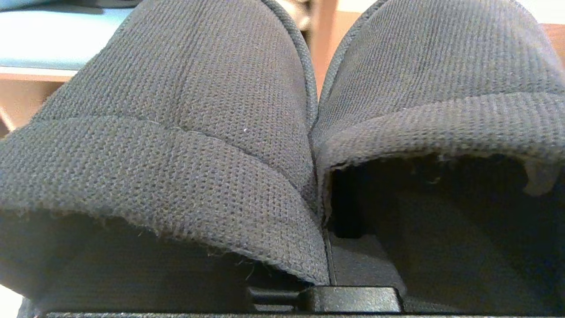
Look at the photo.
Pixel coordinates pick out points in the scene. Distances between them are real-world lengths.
[request] Between the point at column 322, row 44 and the point at column 21, row 111, what's the distance?
[reply] 32.4 inches
[request] What's the distance to the point at column 21, row 111 from the camera position?
[reply] 30.2 inches
[request] Camera distance of the point at column 322, row 44?
[reply] 25.0 inches
